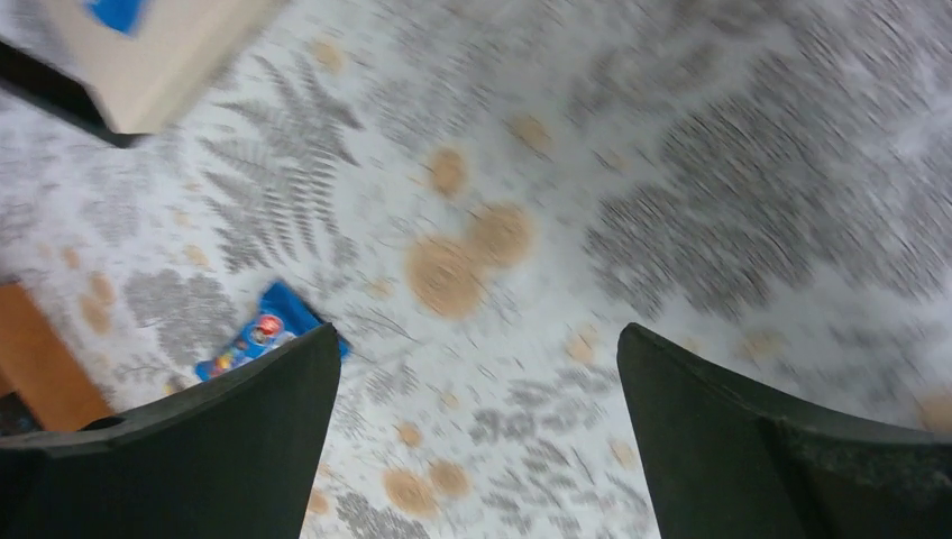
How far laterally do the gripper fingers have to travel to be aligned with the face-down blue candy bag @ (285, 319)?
left: 4.6 in
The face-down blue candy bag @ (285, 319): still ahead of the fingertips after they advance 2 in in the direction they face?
yes
